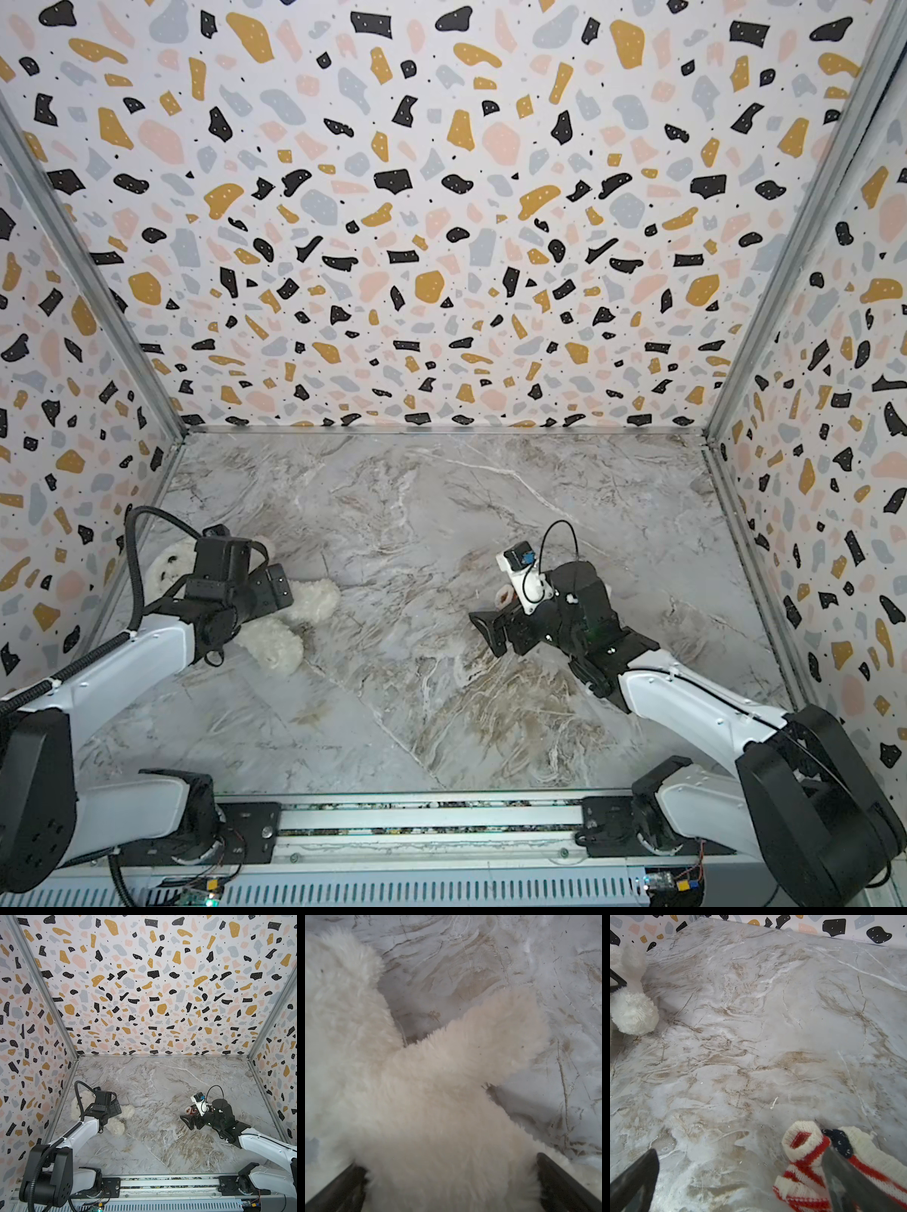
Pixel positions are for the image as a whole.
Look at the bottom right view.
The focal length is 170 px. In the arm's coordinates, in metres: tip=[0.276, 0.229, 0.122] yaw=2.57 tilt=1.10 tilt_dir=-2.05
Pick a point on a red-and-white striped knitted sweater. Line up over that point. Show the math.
Red-and-white striped knitted sweater: at (803, 1161)
Where the gripper would land: (757, 1173)
Error right in the picture: about 0.046 m
Error up in the picture: about 0.006 m
Picture right, in the arm's axes = (cos(yaw), sin(yaw)) = (cos(2.57), sin(2.57)) = (-0.841, 0.541)
Picture up, in the arm's axes = (-sin(yaw), cos(yaw)) = (-0.541, -0.841)
Move = error right * picture right + error up * picture up = 0.046 * (-0.841, 0.541) + 0.006 * (-0.541, -0.841) = (-0.042, 0.020) m
Target = tip + move = (0.276, 0.229) + (-0.042, 0.020) = (0.234, 0.249) m
Length of the move = sqrt((-0.042)^2 + 0.020^2) = 0.047 m
Lined up before moving (within 0.02 m)? 0.047 >= 0.02, so no
